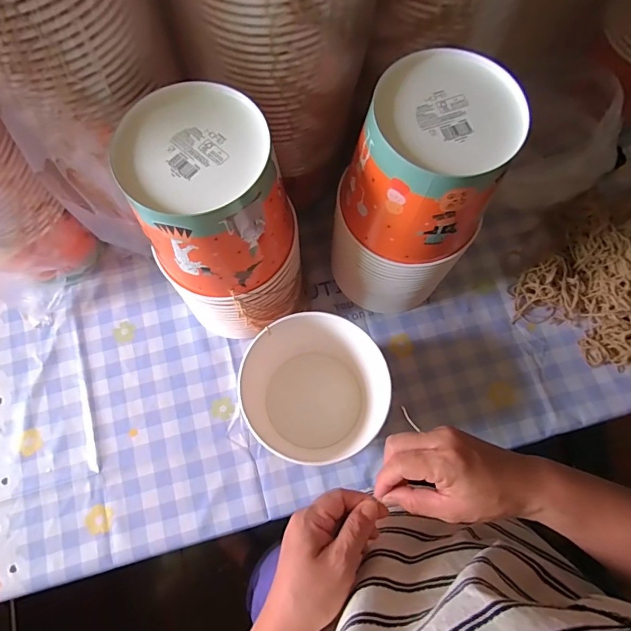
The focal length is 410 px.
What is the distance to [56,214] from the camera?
1.660 ft

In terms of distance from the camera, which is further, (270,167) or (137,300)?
(137,300)

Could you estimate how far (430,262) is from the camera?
463mm

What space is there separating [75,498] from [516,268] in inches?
27.63

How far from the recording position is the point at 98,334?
60.3 cm

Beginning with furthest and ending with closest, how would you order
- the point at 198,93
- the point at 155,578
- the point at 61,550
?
the point at 155,578 → the point at 61,550 → the point at 198,93

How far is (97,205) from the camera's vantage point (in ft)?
1.55

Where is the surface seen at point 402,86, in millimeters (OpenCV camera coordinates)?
(75, -197, 369)

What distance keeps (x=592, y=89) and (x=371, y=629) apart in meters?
0.74

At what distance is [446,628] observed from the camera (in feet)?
0.77

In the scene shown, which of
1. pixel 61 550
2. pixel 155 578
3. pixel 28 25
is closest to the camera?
pixel 28 25

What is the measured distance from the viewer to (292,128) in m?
0.45

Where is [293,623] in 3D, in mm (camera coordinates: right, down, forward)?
(-16, 222, 286)

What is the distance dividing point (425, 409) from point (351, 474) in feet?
0.44

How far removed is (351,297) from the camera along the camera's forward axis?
612 millimetres

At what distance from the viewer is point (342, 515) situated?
0.34m

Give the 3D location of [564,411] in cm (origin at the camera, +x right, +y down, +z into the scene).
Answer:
(34.6, 13.4, 57.8)

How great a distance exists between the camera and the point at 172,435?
21.83 inches

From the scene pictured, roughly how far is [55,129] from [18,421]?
412 mm

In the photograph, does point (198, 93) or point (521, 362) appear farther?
point (521, 362)

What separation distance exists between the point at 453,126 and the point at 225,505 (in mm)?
501

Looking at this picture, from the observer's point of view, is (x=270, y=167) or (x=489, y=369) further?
(x=489, y=369)

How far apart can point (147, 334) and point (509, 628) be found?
0.54 metres
